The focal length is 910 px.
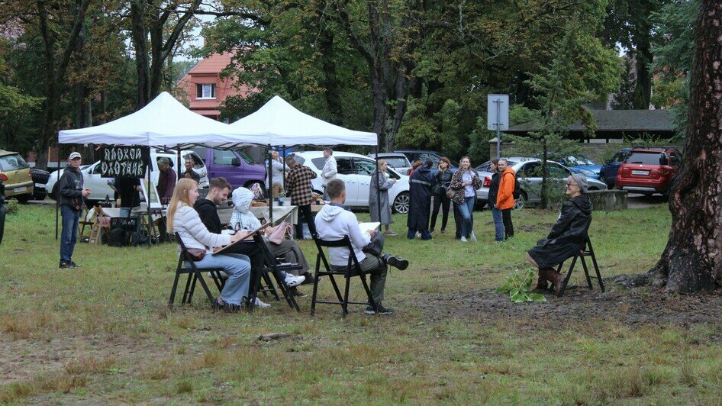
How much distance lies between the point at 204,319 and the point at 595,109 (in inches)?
1759

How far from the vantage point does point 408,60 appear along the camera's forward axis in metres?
29.2

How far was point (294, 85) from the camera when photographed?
4412 centimetres

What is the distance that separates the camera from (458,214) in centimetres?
1788

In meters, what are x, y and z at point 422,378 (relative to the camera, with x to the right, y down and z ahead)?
(0.42, 1.20, 6.25)

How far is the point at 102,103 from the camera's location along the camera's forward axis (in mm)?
43656

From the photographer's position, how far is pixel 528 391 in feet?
19.2

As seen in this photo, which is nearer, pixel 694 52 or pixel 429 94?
pixel 694 52

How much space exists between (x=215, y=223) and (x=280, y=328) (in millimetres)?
1611

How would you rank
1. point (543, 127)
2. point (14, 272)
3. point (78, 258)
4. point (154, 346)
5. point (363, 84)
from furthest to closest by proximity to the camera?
point (363, 84), point (543, 127), point (78, 258), point (14, 272), point (154, 346)

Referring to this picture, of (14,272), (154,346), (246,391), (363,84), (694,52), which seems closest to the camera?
(246,391)

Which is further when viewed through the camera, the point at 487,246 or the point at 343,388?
the point at 487,246

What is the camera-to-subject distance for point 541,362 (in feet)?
22.2

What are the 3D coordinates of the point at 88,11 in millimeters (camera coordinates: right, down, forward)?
(-9235, -6515, 30953)

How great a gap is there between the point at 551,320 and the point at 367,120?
123ft

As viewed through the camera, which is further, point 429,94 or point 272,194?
point 429,94

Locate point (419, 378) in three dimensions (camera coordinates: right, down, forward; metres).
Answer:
(0.40, 1.20, 6.25)

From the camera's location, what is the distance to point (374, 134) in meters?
17.0

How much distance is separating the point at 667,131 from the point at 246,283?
3654cm

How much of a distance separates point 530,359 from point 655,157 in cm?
2403

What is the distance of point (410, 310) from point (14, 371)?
4.18 metres

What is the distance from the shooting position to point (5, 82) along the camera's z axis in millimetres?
48281

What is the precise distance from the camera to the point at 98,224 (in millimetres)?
17734
